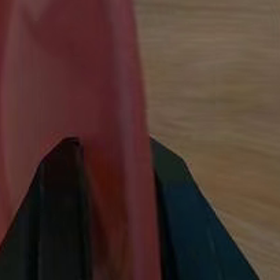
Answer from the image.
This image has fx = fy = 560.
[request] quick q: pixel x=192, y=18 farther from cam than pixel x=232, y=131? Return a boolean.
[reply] True
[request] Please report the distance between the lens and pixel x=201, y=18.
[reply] Around 27.8 cm
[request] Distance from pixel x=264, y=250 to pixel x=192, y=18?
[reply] Around 13.2 cm
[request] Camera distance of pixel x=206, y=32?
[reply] Around 27.0 cm
